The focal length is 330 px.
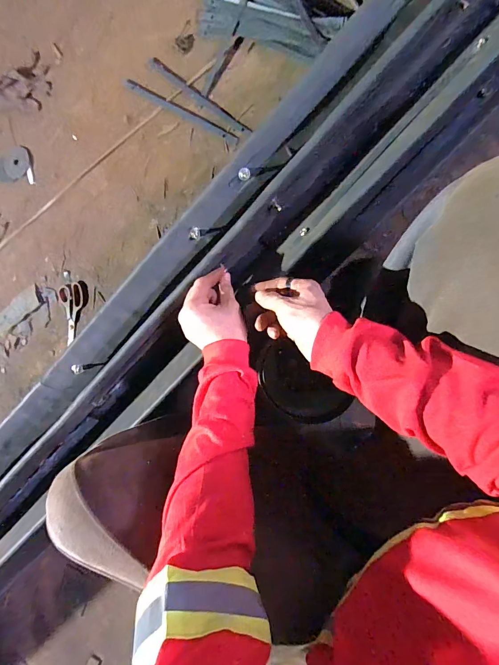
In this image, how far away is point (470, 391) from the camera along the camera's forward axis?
279mm

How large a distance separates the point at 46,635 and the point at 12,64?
158.4 centimetres

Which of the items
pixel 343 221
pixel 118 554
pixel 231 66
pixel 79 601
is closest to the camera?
pixel 118 554

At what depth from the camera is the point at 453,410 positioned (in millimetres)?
282

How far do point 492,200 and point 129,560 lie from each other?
46.9cm

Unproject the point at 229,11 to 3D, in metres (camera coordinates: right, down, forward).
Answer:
(-0.044, -0.690, 0.719)

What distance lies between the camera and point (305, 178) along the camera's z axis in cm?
45.0

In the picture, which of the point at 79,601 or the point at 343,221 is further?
the point at 79,601

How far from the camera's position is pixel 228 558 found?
0.304 meters

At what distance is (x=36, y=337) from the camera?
919 millimetres

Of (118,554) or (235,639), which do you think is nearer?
(235,639)

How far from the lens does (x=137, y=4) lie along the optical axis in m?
0.825

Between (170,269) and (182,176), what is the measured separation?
15.73 inches

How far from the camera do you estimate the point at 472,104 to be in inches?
17.25

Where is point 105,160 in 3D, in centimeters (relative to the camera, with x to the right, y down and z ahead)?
(-36.6, -43.7, 84.8)

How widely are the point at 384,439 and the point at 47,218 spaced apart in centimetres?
97.1

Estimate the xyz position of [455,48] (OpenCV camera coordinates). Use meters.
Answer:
(0.262, -0.361, 0.425)

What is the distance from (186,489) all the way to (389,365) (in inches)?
9.03

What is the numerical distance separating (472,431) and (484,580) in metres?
0.104

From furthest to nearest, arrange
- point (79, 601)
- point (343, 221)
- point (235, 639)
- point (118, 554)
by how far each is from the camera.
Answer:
1. point (79, 601)
2. point (343, 221)
3. point (118, 554)
4. point (235, 639)

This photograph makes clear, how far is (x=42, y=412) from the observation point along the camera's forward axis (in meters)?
0.562

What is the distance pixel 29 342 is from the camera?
0.928 meters

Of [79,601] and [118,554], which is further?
[79,601]
